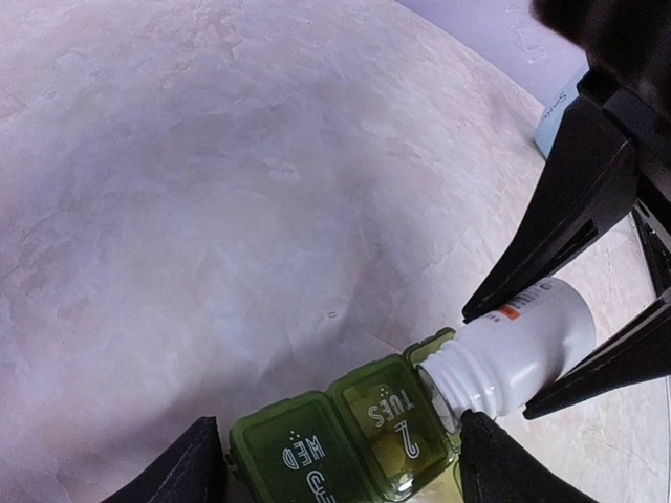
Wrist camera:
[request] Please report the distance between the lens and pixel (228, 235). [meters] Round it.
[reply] Roughly 0.14 m.
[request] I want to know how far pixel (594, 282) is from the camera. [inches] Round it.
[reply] Roughly 9 in.
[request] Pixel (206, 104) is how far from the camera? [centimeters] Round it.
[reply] Roughly 17 cm.
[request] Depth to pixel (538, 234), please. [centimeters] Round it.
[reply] Roughly 9 cm.
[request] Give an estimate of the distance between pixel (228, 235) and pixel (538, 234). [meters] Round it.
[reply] Roughly 0.11 m.
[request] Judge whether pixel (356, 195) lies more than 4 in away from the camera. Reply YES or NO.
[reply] YES.
